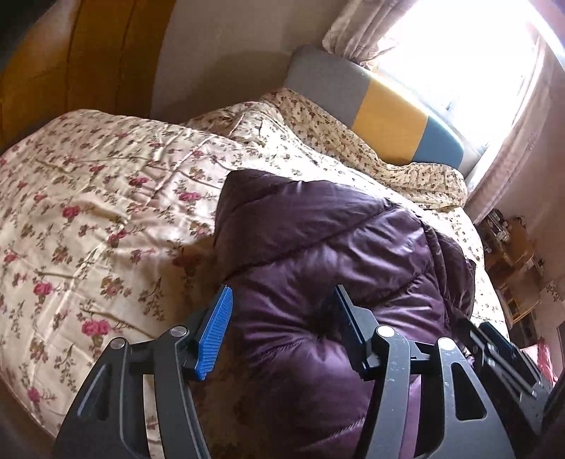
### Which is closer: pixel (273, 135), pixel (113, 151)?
Pixel (113, 151)

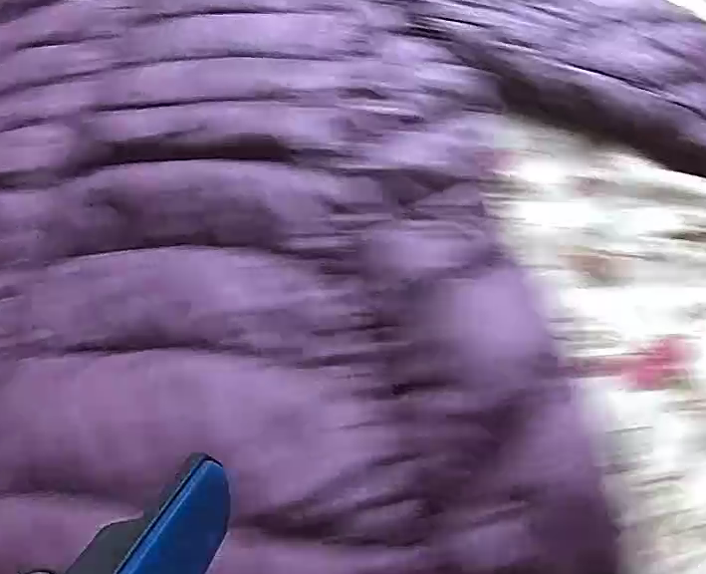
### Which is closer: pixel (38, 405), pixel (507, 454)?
Pixel (507, 454)

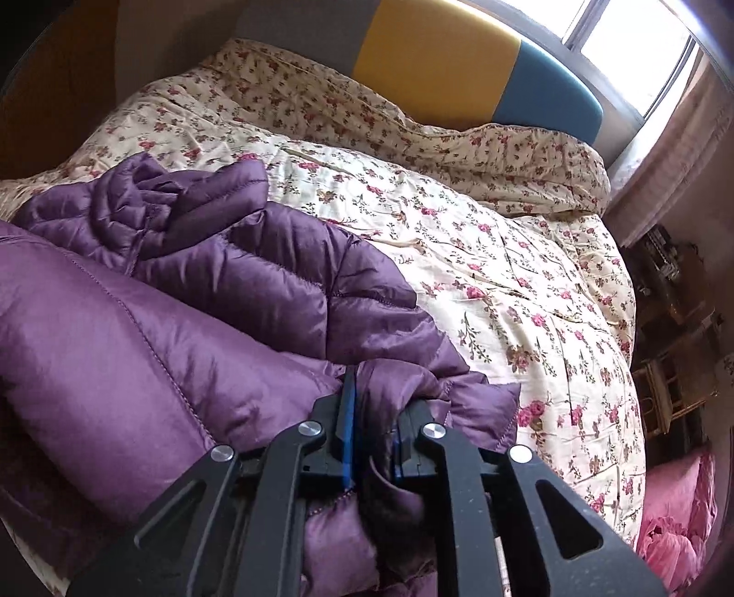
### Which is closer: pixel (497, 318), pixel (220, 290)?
Pixel (220, 290)

